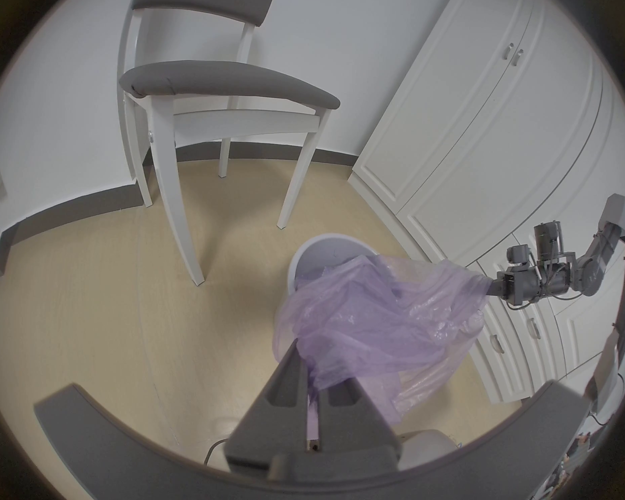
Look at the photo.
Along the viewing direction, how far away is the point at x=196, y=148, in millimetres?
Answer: 627 mm
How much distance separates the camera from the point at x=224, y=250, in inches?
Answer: 19.2 in
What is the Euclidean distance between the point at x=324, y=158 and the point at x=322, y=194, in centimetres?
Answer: 40.3 cm
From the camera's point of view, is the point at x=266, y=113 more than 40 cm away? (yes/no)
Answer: no
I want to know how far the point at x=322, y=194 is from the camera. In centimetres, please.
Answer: 85.9 cm
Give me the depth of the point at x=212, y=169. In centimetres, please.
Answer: 67.7 cm
